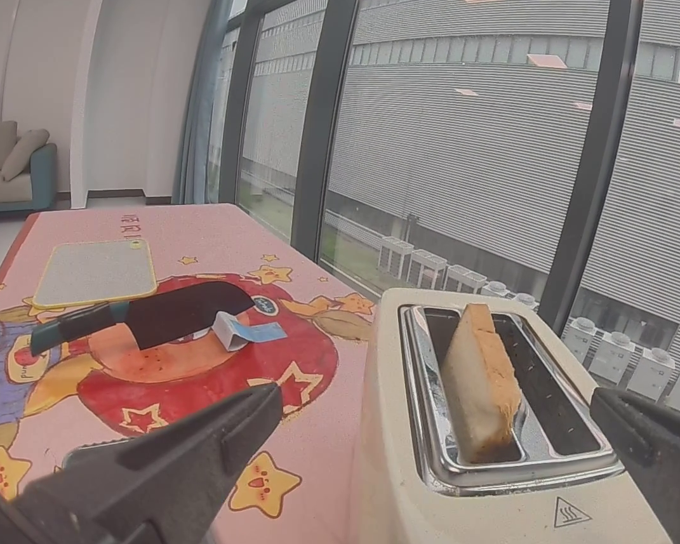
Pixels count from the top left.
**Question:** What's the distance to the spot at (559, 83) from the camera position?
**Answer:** 0.799 metres

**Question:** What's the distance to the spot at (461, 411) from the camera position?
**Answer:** 0.145 metres

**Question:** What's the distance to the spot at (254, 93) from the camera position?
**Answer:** 2.661 metres

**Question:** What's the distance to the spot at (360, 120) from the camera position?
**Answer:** 1.643 metres

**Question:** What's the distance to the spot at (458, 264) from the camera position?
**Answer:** 1.272 metres

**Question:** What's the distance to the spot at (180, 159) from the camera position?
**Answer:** 3.409 metres

